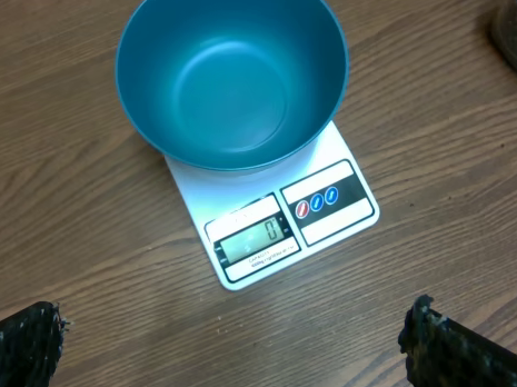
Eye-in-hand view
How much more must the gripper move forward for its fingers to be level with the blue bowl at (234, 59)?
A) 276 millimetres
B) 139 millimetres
A
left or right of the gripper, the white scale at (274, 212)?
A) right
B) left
A
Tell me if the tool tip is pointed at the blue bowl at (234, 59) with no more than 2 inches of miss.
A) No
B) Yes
B
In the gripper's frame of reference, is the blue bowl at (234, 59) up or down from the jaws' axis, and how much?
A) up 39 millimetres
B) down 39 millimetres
A
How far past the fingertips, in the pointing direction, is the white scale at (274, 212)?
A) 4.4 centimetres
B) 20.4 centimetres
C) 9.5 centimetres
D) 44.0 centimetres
B
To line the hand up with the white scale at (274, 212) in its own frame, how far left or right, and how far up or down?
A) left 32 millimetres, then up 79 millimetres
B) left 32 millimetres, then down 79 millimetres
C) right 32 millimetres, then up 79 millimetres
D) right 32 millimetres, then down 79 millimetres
D
